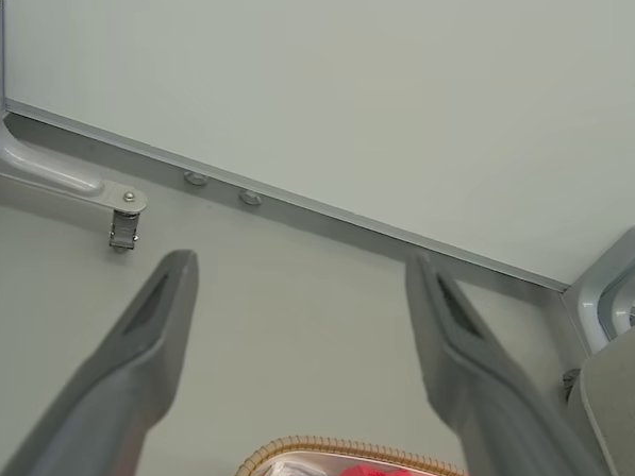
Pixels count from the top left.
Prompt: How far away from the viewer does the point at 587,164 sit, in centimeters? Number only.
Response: 75.4

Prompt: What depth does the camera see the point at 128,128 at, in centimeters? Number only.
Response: 71.7

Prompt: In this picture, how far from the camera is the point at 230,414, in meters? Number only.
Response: 0.587

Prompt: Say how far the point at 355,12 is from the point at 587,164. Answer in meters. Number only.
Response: 0.399

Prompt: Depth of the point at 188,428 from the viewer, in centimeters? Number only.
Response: 55.8

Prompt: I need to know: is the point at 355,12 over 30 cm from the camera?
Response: Yes.

